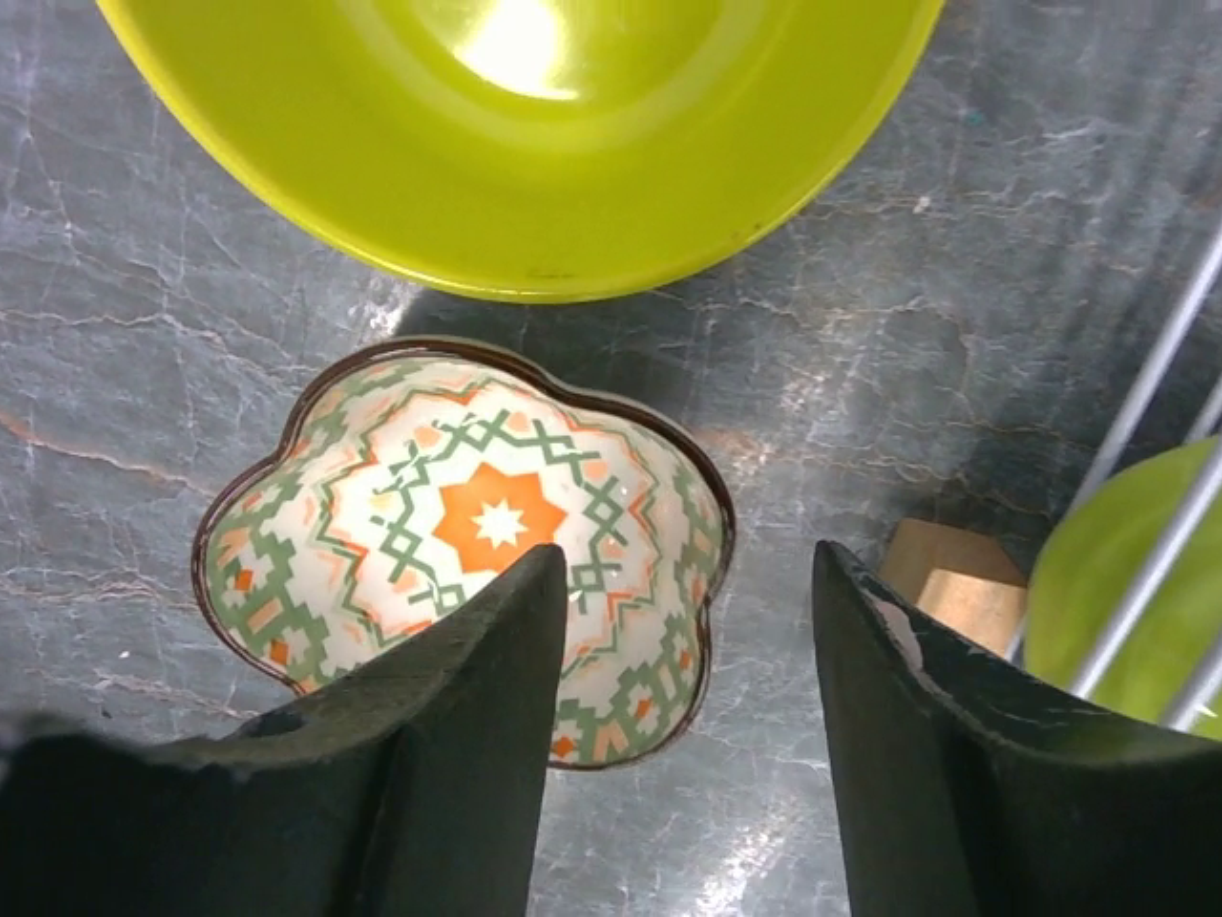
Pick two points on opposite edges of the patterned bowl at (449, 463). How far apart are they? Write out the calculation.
Actual size ≈ 8.8 cm
Edge pixels: (241, 476), (707, 609)
Apparent size = √((707 − 241)² + (609 − 476)²) = 485 px
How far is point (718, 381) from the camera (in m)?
0.181
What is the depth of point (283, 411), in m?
0.179
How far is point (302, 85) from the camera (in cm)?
12.6
